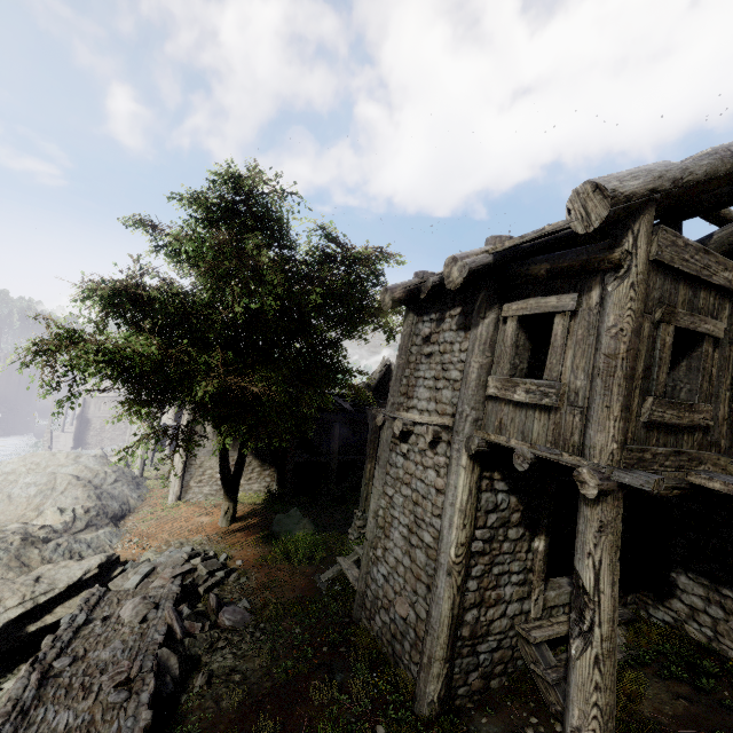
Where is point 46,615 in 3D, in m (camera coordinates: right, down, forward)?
(-7.26, 5.65, 8.31)

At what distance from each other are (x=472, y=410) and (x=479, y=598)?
3.10 meters

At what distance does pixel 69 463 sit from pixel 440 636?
21.5 m

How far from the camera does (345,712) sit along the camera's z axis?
593 centimetres

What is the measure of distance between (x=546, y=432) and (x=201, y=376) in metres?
7.76

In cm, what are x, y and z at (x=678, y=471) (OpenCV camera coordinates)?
(395, 133, 464)

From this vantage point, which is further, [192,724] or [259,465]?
[259,465]

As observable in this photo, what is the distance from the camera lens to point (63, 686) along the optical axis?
5.96 metres

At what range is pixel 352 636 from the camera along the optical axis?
25.6 ft

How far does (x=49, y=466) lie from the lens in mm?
18609

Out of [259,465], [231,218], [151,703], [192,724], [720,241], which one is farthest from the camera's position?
[259,465]

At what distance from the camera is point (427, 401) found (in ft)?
24.4

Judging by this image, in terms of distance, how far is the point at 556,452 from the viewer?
465 centimetres

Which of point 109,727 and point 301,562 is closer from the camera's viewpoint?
point 109,727

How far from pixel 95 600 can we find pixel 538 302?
1121 centimetres

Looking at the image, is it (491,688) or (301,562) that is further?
(301,562)

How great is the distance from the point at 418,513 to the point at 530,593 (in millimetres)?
2371

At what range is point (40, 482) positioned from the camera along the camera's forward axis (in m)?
15.9

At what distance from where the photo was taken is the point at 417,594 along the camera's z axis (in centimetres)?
655

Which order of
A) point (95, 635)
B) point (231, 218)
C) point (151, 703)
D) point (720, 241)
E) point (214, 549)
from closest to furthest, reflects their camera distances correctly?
1. point (720, 241)
2. point (151, 703)
3. point (95, 635)
4. point (231, 218)
5. point (214, 549)

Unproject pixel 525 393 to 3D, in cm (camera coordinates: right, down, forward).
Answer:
(230, 39, 530)

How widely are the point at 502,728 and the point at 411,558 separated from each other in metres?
2.58

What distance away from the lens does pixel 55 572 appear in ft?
32.2
